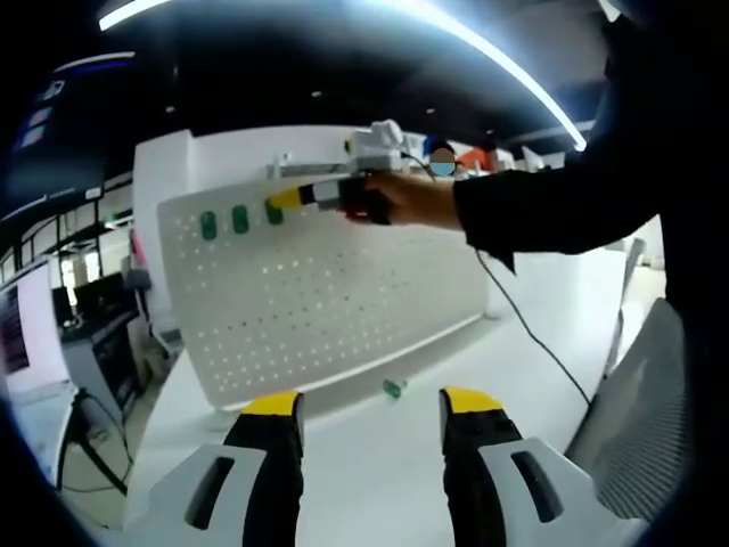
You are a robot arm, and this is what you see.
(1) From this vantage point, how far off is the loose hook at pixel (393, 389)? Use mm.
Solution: 366 millimeters
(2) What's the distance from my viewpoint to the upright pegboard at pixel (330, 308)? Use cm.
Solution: 41.3 centimeters
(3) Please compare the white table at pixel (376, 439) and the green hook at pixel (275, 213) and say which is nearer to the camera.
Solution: the white table
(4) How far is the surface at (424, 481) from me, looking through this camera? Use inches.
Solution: 7.6 inches
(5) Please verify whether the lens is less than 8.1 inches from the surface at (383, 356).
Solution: no
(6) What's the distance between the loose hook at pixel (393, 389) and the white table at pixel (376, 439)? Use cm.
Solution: 10.3 centimeters
